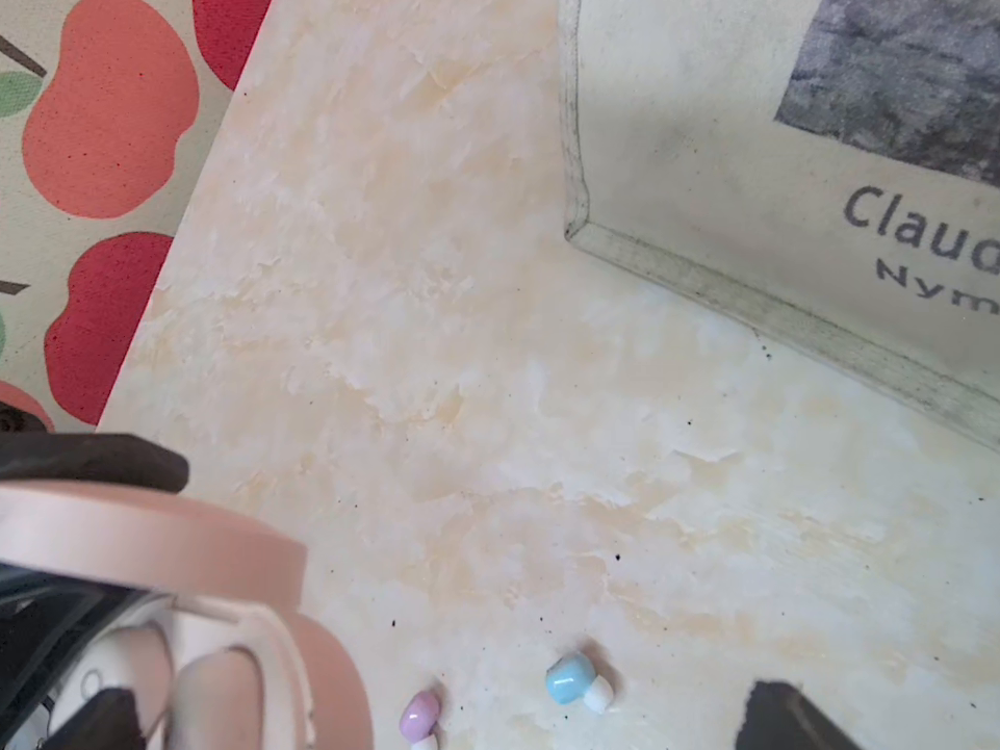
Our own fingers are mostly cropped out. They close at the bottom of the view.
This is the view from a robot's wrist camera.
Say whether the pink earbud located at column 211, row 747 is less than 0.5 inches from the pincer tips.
no
